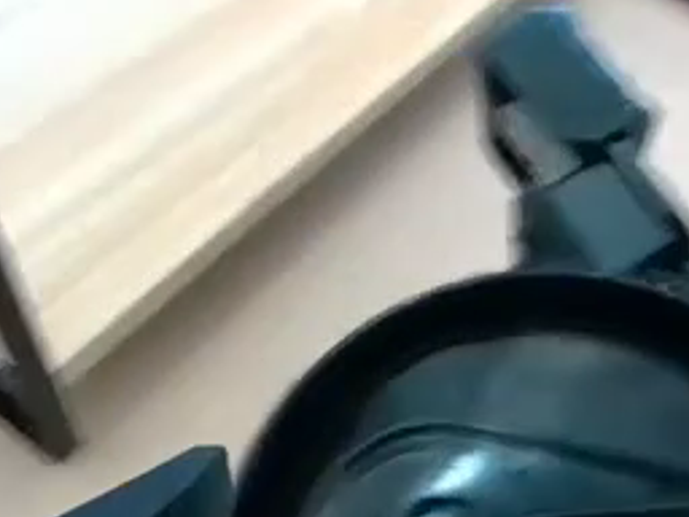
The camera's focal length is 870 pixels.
Q: For the surface at (33, 442) and the surface at (604, 111), which is farther from the camera?
A) the surface at (604, 111)
B) the surface at (33, 442)
A: B
Q: Less than 20 cm from the camera: is that where the surface at (36, 249) is?
A) Yes
B) No
A: B
Q: need distance the surface at (676, 375) to the surface at (604, 111)
A) 5.9 cm
B) 8.5 cm
A: B
Q: How do the surface at (582, 57) and the surface at (170, 418) compare, which is closer to the camera?
A) the surface at (582, 57)
B) the surface at (170, 418)
A: A
Q: How far from the surface at (36, 249) is the surface at (33, 442)?
A) 11.2 cm
B) 6.3 cm
A: B
Q: How far back from the lens is the surface at (28, 359)?
A) 64.9 cm
B) 39.9 cm
C) 24.5 cm
A: C
